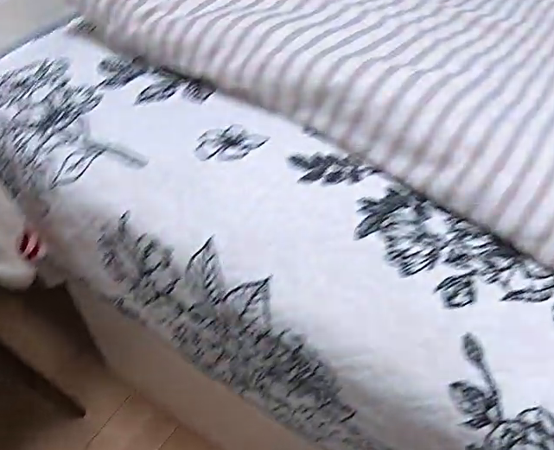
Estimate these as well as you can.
What is the direct line distance between pixel <505, 301> and pixel <499, 57>? (in m) Number only.
0.367

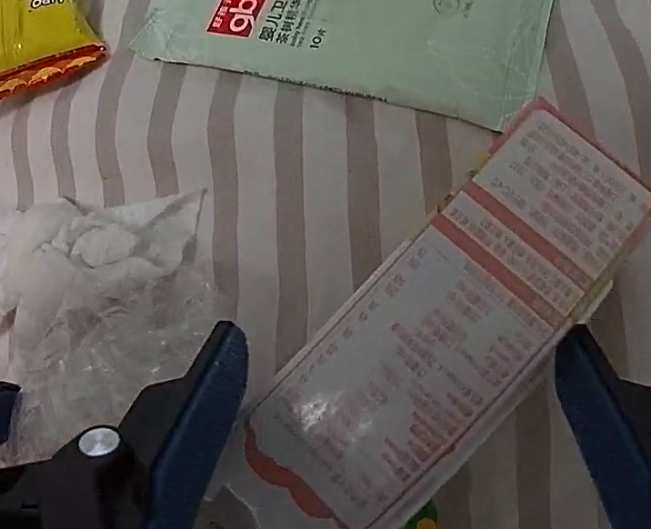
What is the direct line distance between pixel <360, 309> and pixel <235, 0>? (in m) Number only.
0.131

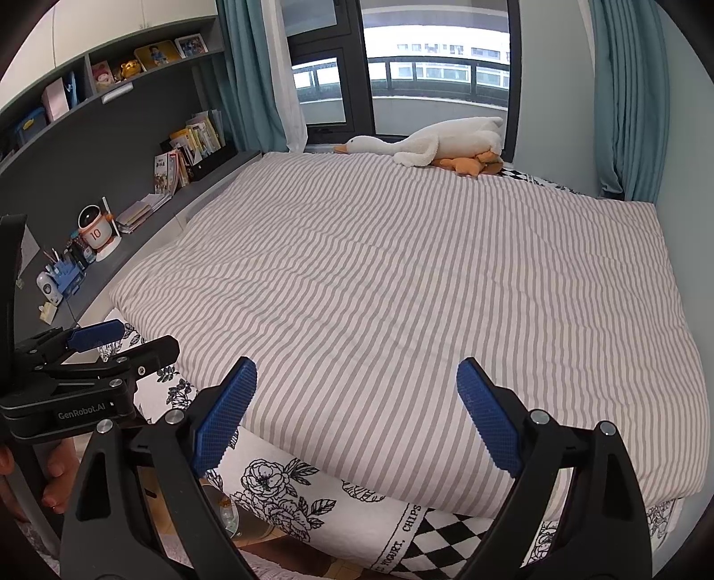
What is the direct line distance between pixel <352, 363> and pixel <433, 449>? (in m) Number only.
0.210

